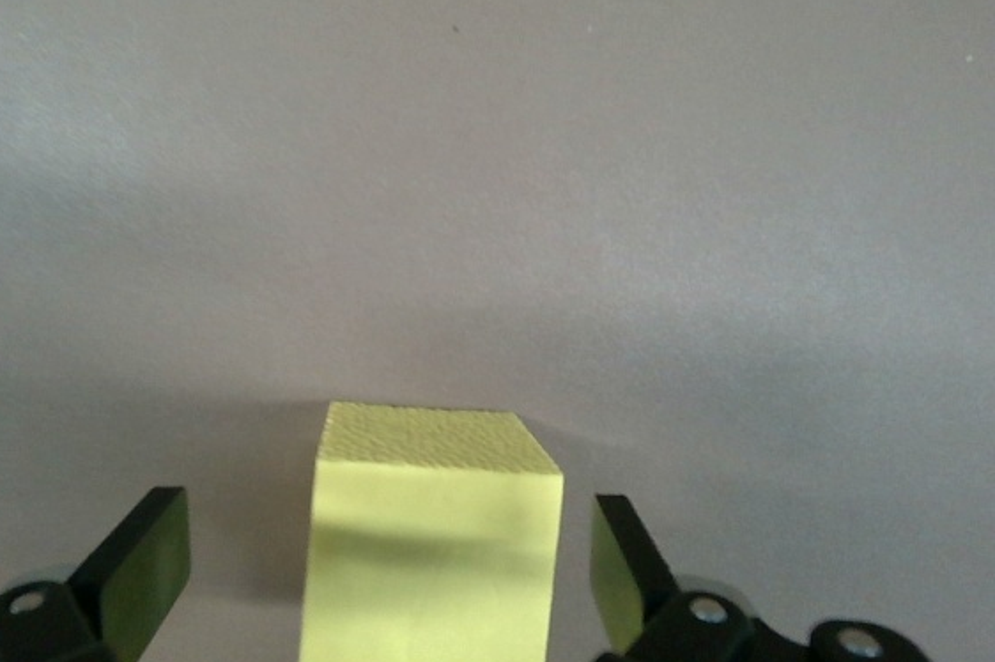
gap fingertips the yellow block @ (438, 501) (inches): 0.5
